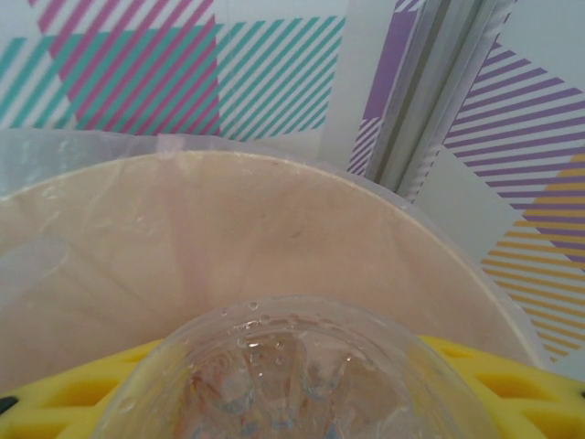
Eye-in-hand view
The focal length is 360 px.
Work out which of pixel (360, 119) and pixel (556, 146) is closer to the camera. pixel (556, 146)
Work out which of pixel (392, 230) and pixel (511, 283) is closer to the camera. pixel (392, 230)
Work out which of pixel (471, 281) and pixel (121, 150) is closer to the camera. pixel (471, 281)
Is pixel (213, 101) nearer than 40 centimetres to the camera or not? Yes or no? yes
